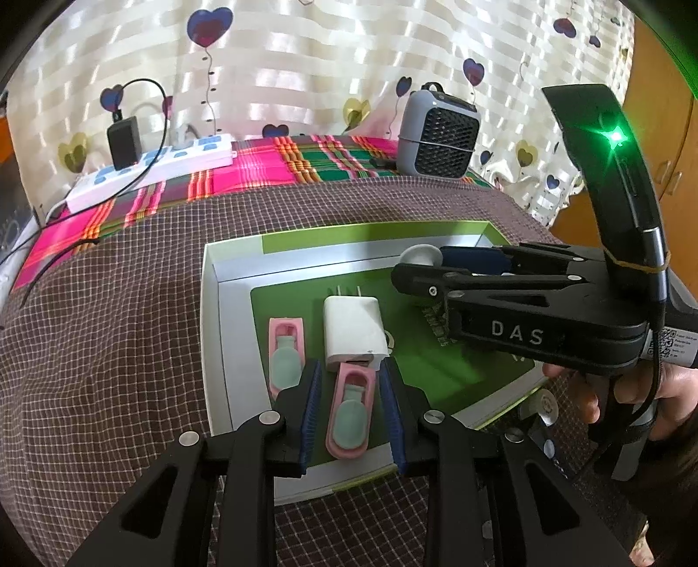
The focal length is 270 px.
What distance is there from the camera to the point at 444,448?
6.1 cm

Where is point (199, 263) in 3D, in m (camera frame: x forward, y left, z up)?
(0.178, 0.111, 0.025)

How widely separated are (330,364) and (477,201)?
12.83 inches

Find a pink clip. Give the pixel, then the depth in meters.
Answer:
(349, 419), 0.106 meters

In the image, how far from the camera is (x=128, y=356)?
121 mm

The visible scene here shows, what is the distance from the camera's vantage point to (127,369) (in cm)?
11.6

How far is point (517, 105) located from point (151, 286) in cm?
74.2

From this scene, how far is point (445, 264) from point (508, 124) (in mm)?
572

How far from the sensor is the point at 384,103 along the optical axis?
0.377 metres

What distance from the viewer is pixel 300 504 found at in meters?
0.097

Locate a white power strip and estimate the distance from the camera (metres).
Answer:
(153, 170), 0.242 metres

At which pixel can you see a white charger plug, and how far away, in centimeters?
[354,332], 13.9 centimeters

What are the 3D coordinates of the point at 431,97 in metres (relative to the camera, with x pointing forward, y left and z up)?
(0.248, -0.101, 0.240)

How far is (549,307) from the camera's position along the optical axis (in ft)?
0.235

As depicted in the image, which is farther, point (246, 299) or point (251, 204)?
point (251, 204)

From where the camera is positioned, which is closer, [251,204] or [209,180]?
[251,204]

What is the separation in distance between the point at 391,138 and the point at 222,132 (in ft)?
1.019

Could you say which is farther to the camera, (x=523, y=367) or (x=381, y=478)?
(x=523, y=367)

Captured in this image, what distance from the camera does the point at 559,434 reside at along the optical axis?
0.131 m

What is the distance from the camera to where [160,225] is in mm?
186
